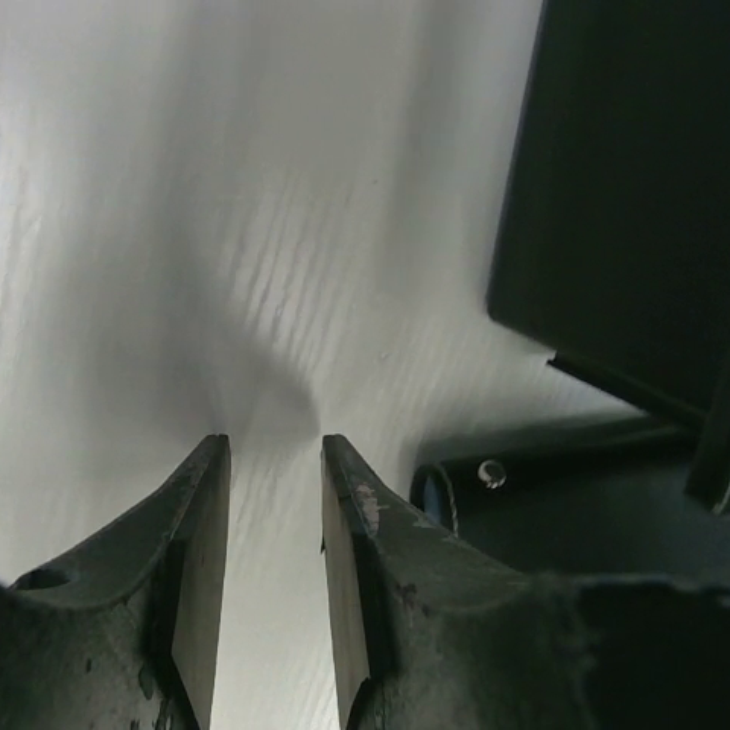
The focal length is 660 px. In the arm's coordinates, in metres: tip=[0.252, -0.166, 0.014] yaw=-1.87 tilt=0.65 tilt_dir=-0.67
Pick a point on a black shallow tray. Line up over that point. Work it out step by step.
Black shallow tray: pixel (714, 110)
Spot straight below the gripper: (266, 437)
Error right in the image ≈ 0.055 m
Error up in the image ≈ 0.069 m
Image right, in the arm's axes = (cos(yaw), sin(yaw)) = (cos(-1.87), sin(-1.87)) = (-0.295, -0.956)
Image up, in the arm's axes = (-sin(yaw), cos(yaw)) = (0.956, -0.295)
Move = error right × image right + error up × image up = 0.055 × (-0.295, -0.956) + 0.069 × (0.956, -0.295) = (0.050, -0.073) m
New position = tip + move = (0.252, -0.166) + (0.050, -0.073) = (0.302, -0.239) m
Length of the move = √(0.050² + (-0.073)²) = 0.088 m
Lined up before the move (within 0.02 m)? 0.088 ≥ 0.02, so no
